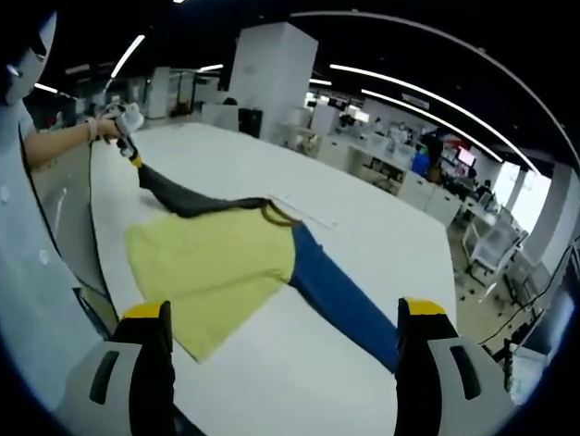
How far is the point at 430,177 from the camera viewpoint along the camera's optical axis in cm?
184.5

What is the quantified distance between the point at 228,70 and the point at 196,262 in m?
3.860

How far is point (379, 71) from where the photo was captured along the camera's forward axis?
3.474 m

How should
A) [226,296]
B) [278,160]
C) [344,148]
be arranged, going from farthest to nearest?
[344,148] → [278,160] → [226,296]

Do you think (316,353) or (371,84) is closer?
(316,353)

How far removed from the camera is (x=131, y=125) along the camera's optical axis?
1.134ft

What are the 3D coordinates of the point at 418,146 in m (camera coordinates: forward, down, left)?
(5.050, -2.290, -4.179)

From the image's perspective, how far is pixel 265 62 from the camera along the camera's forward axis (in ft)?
7.790

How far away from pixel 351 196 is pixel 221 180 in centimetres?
55.5

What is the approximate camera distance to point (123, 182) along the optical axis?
21.76 inches

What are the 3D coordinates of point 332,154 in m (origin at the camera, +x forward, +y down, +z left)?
(2.419, -0.829, -0.557)

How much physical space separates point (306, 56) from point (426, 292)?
378.4cm

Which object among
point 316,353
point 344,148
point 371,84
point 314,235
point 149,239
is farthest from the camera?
point 371,84

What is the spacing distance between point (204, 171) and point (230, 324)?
2.150ft

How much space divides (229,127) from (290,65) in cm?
165.2

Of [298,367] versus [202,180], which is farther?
[202,180]

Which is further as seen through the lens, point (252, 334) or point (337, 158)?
point (337, 158)

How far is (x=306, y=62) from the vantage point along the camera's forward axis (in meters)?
2.696

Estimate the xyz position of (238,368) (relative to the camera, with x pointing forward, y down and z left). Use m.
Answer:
(0.221, 0.226, 0.075)

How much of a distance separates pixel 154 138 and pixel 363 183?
1481 millimetres

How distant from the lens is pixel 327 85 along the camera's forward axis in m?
5.835

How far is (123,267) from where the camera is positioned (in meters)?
0.295

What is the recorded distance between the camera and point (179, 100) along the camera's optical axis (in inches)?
209.60
